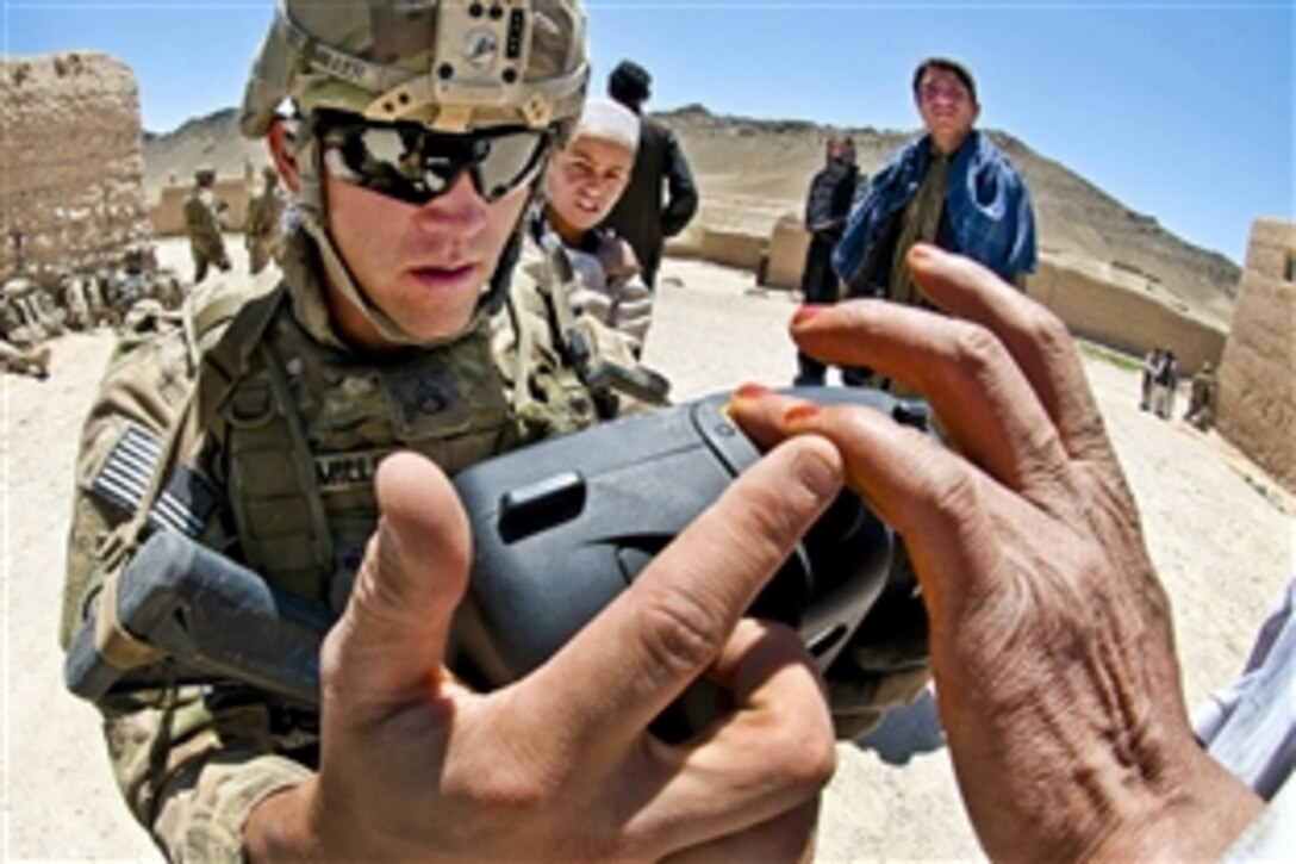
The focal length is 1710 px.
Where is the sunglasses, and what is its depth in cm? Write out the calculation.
Position in the image: (429, 156)
Opposite edges: (323, 148), (543, 163)
Size in the image = √((543 − 323)² + (163 − 148)²) = 221 px
True size ≈ 14.0 cm
Distance from the camera = focal length × true size / size in the image = 1710 × 14.0 / 221 = 108.3 cm
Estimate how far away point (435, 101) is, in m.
1.07
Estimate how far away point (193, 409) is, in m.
1.12
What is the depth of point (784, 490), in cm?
79.0
